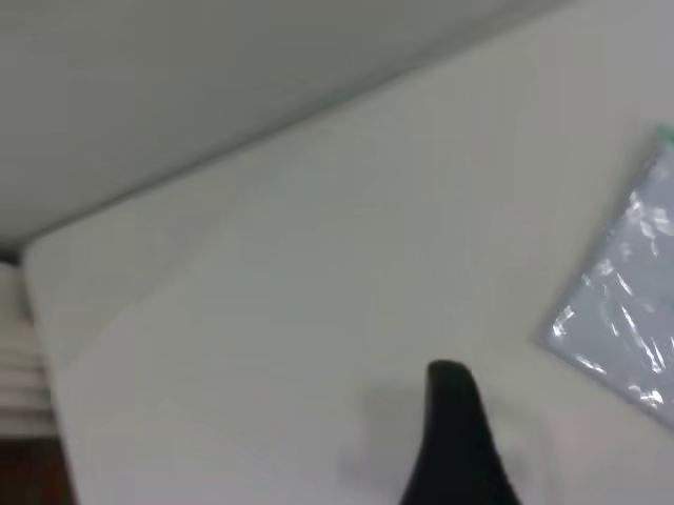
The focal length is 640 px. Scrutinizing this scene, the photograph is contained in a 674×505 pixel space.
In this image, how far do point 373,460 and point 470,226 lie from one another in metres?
0.253

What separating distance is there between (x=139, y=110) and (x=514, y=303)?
1.339 feet

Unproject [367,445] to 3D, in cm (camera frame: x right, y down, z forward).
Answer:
(2.2, 18.1, 63.1)

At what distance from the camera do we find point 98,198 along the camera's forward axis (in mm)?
733

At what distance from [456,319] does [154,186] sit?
371 millimetres

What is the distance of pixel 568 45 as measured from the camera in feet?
2.259

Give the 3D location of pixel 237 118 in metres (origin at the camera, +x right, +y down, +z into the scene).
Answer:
(-0.115, -0.153, 0.697)

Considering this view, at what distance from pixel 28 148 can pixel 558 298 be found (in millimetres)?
520

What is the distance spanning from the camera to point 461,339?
638 mm

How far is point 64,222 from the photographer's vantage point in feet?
2.458

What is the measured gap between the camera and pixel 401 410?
63.3 centimetres

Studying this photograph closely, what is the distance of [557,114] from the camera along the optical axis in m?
0.674

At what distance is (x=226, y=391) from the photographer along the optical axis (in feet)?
2.196

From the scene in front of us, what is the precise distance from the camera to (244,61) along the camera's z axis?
617 mm

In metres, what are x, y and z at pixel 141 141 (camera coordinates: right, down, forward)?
(-0.208, -0.122, 0.666)

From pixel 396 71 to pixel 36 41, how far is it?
0.372m

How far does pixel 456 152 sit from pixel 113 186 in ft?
1.243

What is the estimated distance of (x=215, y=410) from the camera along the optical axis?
2.188 feet
